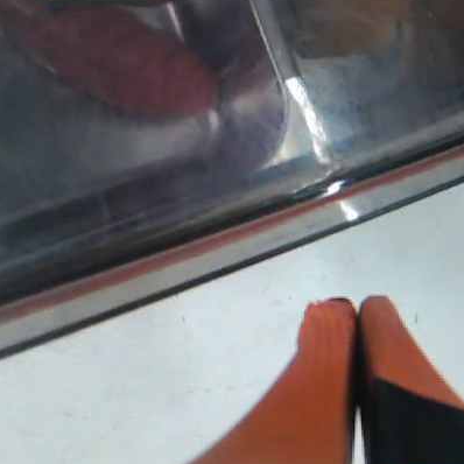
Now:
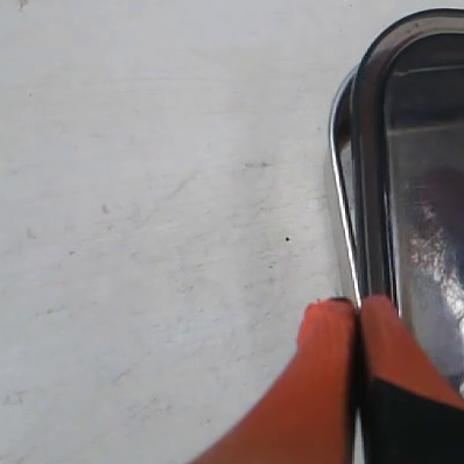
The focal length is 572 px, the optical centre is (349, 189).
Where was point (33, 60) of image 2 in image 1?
out of view
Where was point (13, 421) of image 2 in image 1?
out of view
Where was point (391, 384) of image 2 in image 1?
on the gripper
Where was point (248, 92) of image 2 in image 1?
out of view
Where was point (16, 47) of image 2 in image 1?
out of view
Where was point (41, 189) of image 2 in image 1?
out of view
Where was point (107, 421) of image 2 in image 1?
out of view
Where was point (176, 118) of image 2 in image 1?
out of view
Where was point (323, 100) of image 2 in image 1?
out of view
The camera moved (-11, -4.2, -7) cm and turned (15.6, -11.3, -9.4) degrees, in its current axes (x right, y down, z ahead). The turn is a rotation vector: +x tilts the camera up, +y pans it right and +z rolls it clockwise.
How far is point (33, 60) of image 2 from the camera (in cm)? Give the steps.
In image 1: out of view, so can't triangulate
Depth: about 24.3 cm
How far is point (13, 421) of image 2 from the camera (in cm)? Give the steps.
In image 1: out of view, so can't triangulate
Depth: about 21.1 cm
